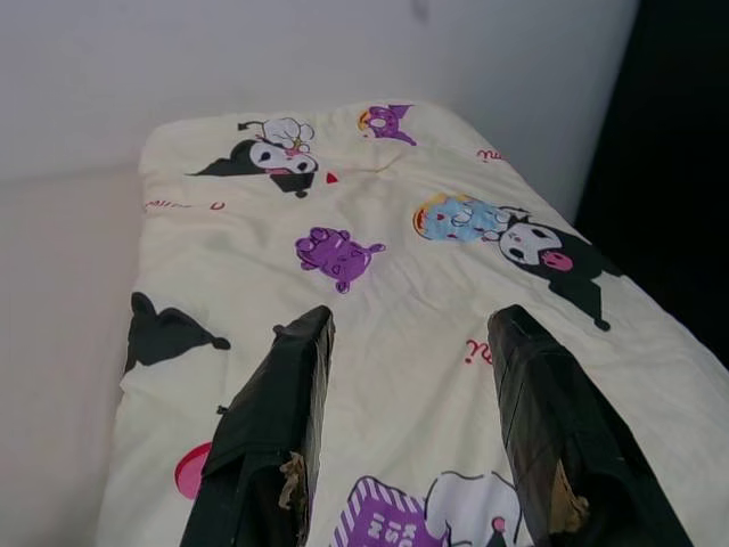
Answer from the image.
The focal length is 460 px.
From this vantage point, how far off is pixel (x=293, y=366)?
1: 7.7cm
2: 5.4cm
1
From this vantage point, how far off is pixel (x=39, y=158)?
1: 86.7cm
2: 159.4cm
1
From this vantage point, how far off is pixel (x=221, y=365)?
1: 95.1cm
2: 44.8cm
2
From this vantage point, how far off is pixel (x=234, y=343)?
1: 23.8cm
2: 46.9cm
2
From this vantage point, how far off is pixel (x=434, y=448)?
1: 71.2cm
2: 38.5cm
2
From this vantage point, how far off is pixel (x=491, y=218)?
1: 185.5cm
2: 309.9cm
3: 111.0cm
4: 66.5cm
4
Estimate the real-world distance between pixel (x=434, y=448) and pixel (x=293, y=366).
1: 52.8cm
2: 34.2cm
2
